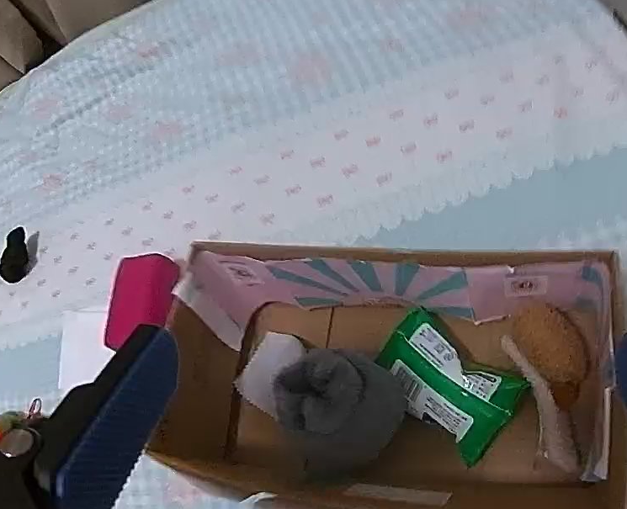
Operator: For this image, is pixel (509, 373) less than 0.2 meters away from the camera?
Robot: No
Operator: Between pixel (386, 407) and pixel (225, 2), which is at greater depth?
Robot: Pixel (225, 2)
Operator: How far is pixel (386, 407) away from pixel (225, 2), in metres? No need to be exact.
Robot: 0.58 meters
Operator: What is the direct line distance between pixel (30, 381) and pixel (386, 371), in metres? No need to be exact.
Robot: 0.45 meters
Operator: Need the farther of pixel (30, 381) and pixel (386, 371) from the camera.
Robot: Pixel (30, 381)
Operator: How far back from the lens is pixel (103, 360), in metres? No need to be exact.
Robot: 0.52 meters
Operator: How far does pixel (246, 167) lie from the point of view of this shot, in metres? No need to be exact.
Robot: 0.56 meters
